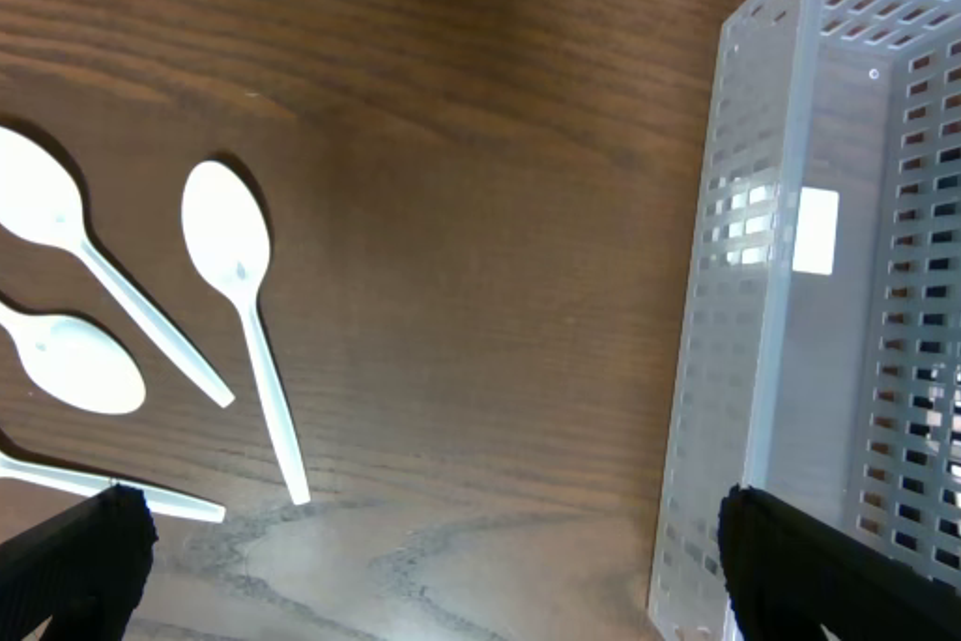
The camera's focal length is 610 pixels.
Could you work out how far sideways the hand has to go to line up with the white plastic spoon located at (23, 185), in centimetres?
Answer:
Left by 19 cm
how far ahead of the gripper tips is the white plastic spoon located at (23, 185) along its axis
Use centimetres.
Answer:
Approx. 20 cm
